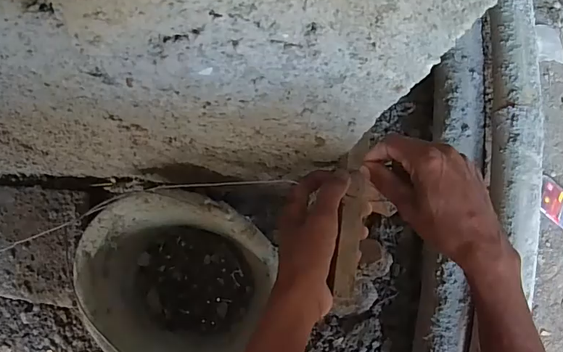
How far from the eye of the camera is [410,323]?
2.203 feet

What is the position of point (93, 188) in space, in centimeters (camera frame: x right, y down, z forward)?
(-29.8, 1.1, 66.7)

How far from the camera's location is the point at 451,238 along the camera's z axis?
323 millimetres

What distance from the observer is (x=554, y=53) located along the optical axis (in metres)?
0.870

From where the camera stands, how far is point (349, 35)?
212 mm

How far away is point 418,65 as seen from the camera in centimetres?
23.2

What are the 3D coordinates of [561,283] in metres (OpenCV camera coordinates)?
(0.567, 0.192, 0.756)

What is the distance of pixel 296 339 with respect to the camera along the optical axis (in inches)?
13.75

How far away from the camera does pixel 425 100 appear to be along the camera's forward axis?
75.8cm

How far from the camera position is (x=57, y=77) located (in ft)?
0.891

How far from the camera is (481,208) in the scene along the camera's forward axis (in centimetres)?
32.6
